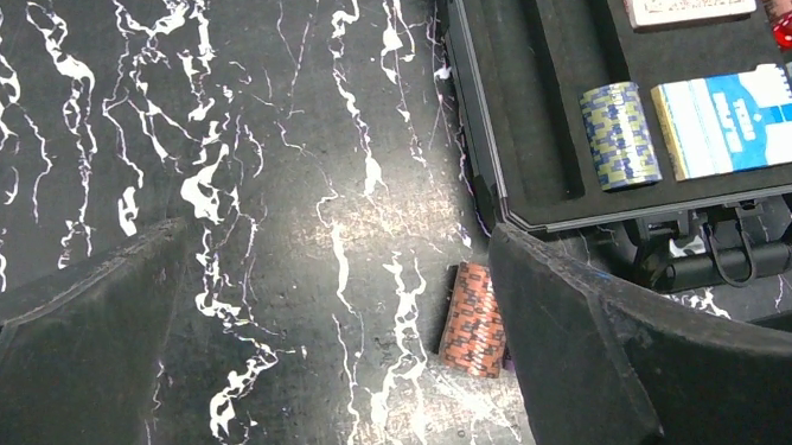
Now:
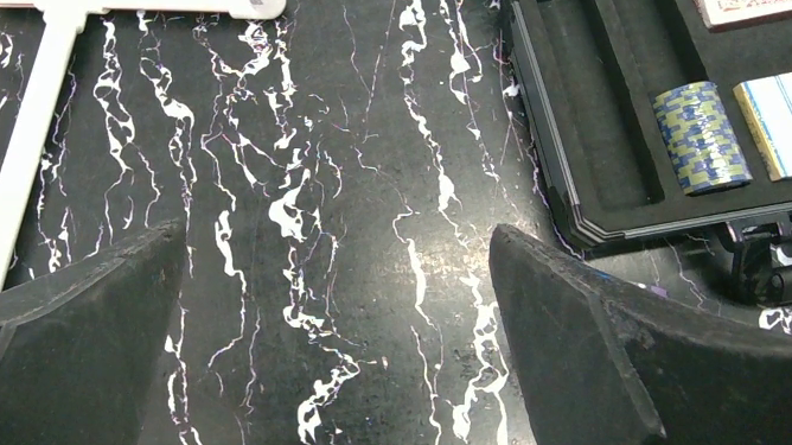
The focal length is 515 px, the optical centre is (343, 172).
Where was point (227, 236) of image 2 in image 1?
[132, 216]
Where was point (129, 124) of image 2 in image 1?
[13, 80]
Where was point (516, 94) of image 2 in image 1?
[447, 77]
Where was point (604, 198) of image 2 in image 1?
[528, 191]
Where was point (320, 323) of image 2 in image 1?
[236, 311]
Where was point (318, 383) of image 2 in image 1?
[232, 375]
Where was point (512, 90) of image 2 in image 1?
[444, 73]
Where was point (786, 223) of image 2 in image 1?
[685, 221]
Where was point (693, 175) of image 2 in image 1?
[611, 172]
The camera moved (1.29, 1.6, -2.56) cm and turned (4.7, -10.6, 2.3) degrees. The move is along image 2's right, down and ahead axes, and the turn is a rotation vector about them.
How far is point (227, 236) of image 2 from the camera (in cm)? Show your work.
Same point in image 1: (132, 216)
Lens distortion: small
Without the rotation = (132, 216) rotated by (-4.7, 10.6, -2.3) degrees = (238, 262)
Disparity in y = 262 − 236 = 26 px
Pixels from centre = 262 − 172 = 90 px
Depth = (focal length × move down − pixels from centre × move ahead) ÷ disparity = (515 × 1.6 − 90 × (-2.56)) ÷ 26 = (824 − (-230.4)) ÷ 26 = 1054.4 ÷ 26 = 40.6 cm
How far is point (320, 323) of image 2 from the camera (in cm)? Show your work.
Same point in image 1: (236, 311)
Lens distortion: small
Without the rotation = (236, 311) rotated by (-4.7, 10.6, -2.3) degrees = (338, 357)
Disparity in y = 357 − 323 = 34 px
Pixels from centre = 357 − 172 = 185 px
Depth = (focal length × move down − pixels from centre × move ahead) ÷ disparity = (515 × 1.6 − 185 × (-2.56)) ÷ 34 = (824 − (-473.6)) ÷ 34 = 1297.6 ÷ 34 = 38.2 cm
